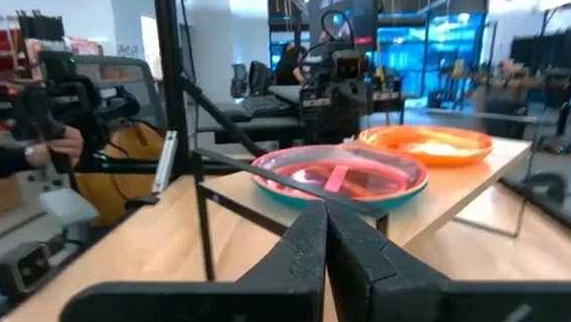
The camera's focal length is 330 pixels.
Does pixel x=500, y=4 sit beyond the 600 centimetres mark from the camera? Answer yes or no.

no

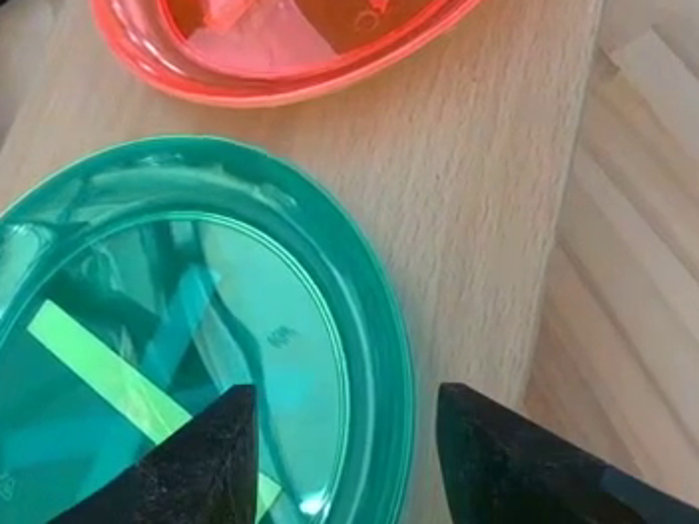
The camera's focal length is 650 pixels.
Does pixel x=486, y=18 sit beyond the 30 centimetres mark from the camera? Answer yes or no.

no

